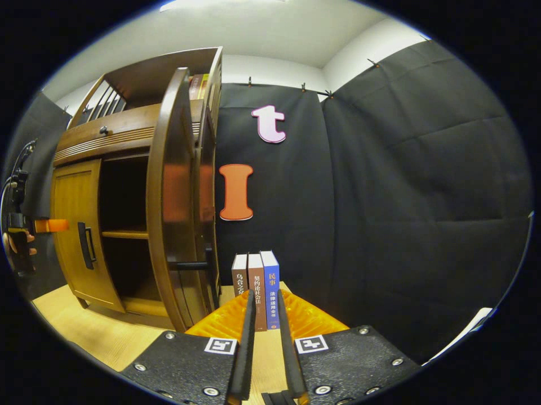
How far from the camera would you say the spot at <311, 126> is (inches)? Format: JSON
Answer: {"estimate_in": 42}
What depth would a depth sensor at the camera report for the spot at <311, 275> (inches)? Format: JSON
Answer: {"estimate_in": 39}
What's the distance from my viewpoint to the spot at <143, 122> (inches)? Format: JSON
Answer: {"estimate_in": 14}
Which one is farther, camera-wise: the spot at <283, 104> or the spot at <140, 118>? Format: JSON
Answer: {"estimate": "spot at <283, 104>"}
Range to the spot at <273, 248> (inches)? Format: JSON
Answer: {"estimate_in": 38}
